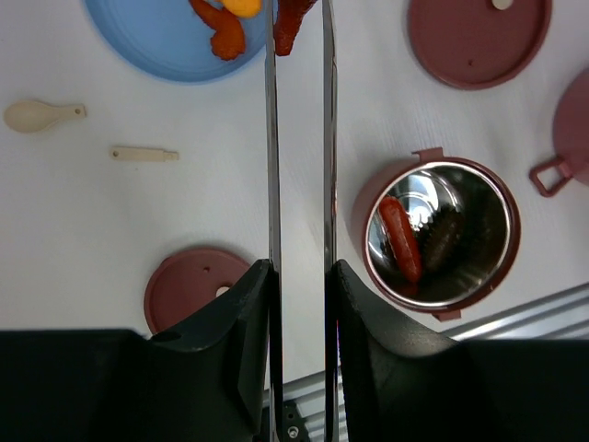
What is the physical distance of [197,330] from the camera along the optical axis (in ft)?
0.254

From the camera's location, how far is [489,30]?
0.374 metres

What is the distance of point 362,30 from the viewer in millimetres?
373

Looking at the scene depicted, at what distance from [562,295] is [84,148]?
1.916 feet

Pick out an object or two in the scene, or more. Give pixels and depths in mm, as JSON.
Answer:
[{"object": "flat light-blue plate", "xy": [156, 41], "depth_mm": 360}]

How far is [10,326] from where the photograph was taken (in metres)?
0.420

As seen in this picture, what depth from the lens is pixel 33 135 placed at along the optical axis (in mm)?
380

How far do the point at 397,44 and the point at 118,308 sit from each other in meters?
0.430

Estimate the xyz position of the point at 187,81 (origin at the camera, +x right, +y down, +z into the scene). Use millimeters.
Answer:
(-111, -139, 355)

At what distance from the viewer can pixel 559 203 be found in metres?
0.415

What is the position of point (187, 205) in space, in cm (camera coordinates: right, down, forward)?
(-12.5, -1.8, 40.0)

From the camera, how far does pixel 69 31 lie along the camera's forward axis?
14.27 inches

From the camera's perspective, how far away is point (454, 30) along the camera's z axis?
0.373 metres

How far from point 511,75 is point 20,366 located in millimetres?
456

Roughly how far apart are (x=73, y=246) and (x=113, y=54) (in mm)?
214
